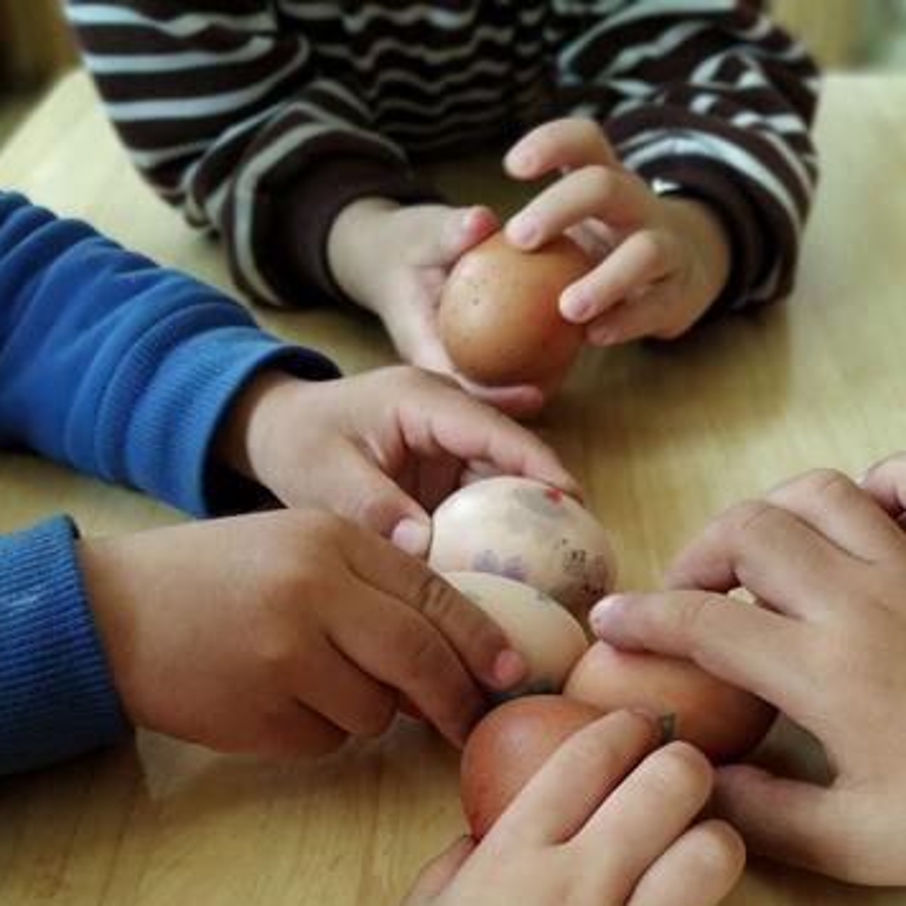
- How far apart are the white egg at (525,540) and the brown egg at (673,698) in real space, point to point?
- 7.9cm
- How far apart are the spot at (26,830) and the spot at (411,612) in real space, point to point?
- 11.1cm
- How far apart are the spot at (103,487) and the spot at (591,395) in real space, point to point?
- 17.0cm
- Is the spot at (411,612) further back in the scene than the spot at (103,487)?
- nope
